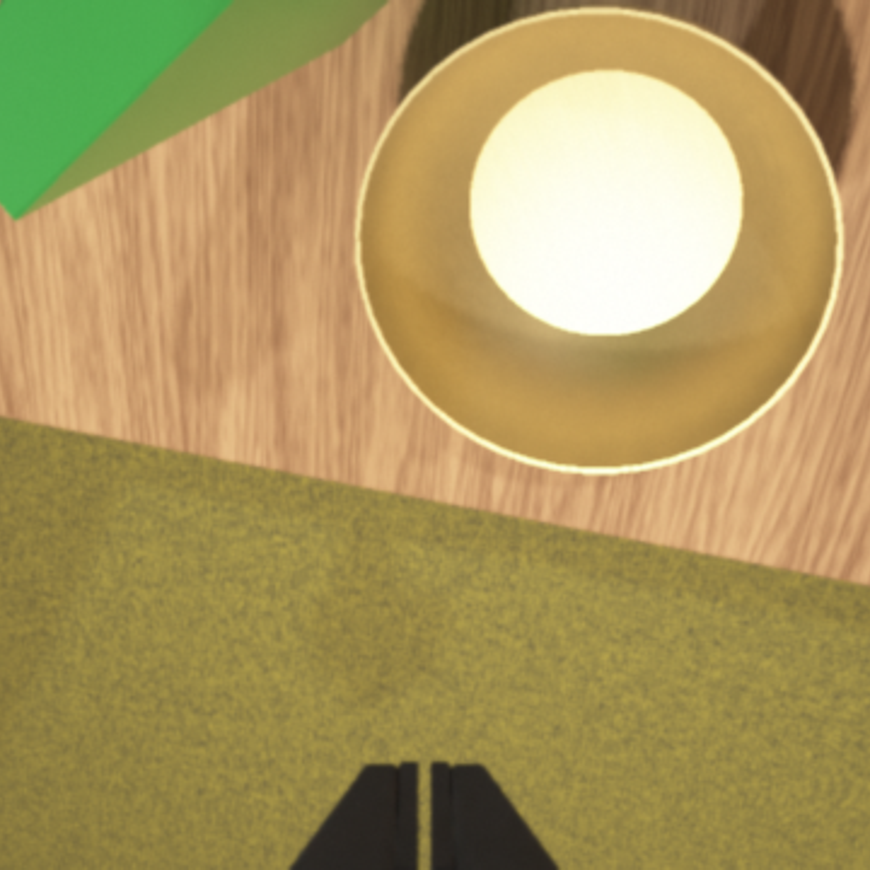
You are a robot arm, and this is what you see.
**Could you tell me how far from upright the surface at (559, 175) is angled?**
90 deg

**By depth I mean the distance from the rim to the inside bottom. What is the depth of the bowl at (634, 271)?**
6 cm

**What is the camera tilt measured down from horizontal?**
59 deg

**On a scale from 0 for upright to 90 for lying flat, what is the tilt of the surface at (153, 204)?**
90 deg

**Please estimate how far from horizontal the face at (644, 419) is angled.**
73 deg

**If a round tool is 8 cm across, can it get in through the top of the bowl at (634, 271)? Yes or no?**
yes

